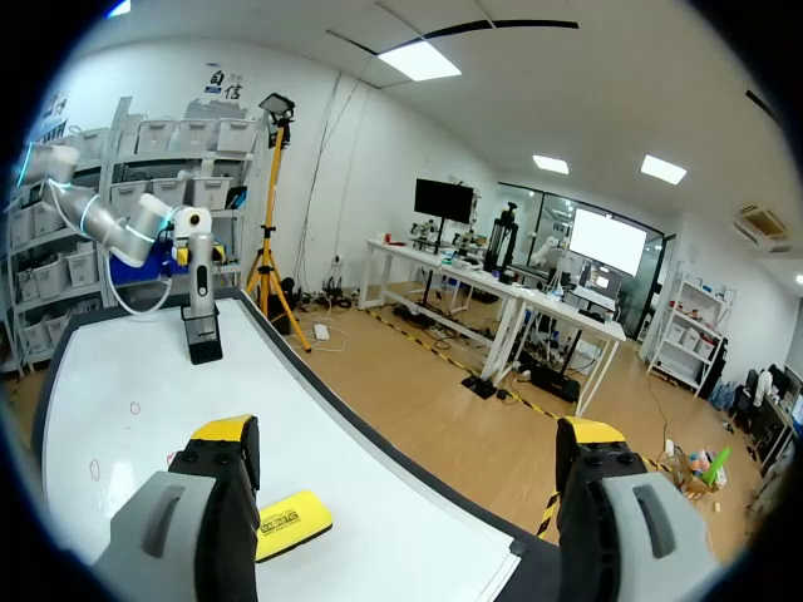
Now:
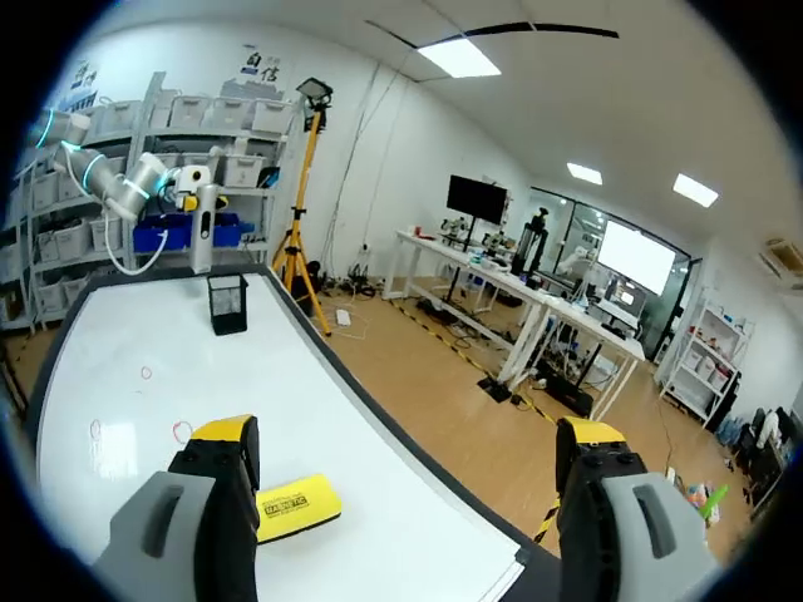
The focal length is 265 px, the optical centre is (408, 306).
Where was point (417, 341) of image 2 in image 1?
[396, 348]
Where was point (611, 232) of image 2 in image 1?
[581, 219]
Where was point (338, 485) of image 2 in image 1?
[327, 500]
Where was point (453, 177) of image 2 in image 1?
[419, 180]
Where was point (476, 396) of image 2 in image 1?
[461, 396]
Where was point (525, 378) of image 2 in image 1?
[508, 372]
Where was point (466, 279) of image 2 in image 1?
[440, 280]
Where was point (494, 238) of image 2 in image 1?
[465, 237]
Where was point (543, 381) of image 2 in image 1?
[527, 373]
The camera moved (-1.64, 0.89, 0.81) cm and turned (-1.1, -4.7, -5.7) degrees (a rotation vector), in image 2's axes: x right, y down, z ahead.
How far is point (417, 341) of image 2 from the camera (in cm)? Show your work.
In image 1: (396, 348)
Lens distortion: small
Without the rotation = (396, 348) rotated by (1.1, 4.7, 5.7) degrees = (414, 342)
Disparity in x = 414 - 417 = -3 px, too small to triangulate
Depth by eye ≈ 219.9 cm
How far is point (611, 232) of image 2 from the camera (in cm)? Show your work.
In image 1: (581, 219)
Lens distortion: too large to triangulate
Depth by eye ≈ 150.8 cm
